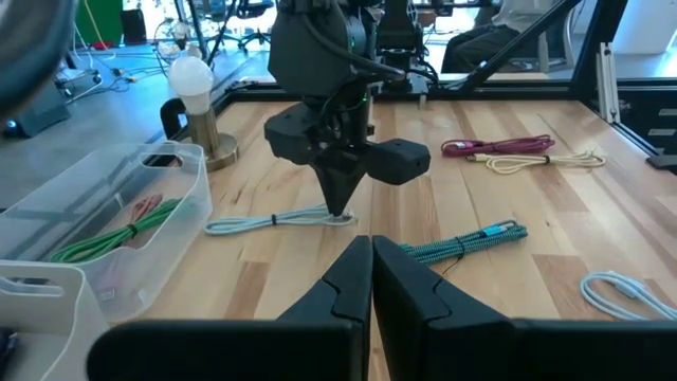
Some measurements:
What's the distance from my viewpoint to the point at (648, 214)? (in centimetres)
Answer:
38.8cm, roughly.
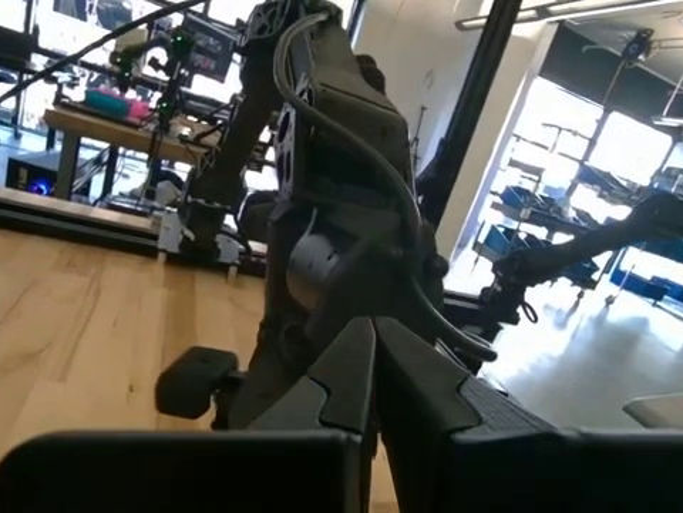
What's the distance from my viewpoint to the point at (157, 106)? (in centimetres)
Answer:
192.0cm, roughly.
